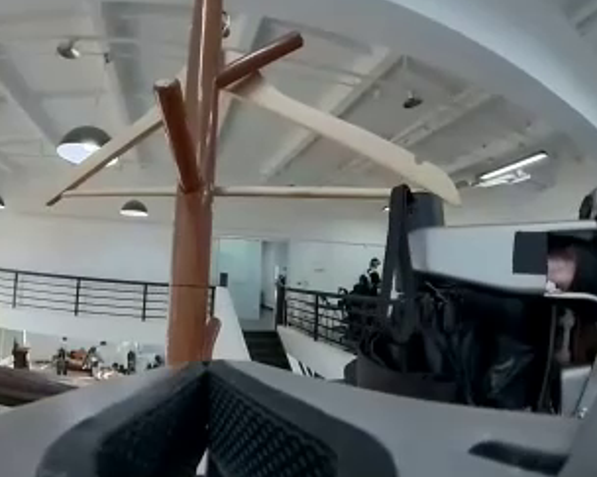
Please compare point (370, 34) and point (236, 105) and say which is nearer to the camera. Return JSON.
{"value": "point (370, 34)"}
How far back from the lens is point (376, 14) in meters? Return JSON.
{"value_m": 0.99}
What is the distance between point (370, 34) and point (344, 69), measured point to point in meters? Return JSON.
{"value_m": 2.32}
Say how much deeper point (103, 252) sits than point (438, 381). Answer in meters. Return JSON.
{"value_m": 4.47}
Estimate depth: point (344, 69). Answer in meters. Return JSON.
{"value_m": 3.14}
